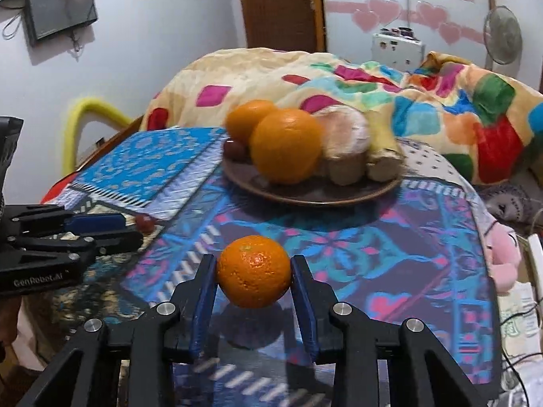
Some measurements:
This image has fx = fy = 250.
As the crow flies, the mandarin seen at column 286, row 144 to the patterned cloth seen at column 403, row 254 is 12.3 centimetres.
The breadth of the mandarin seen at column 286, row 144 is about 6.1 centimetres.
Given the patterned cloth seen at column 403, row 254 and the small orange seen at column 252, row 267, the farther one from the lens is the patterned cloth.
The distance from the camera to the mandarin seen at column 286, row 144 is 18.6 centimetres.
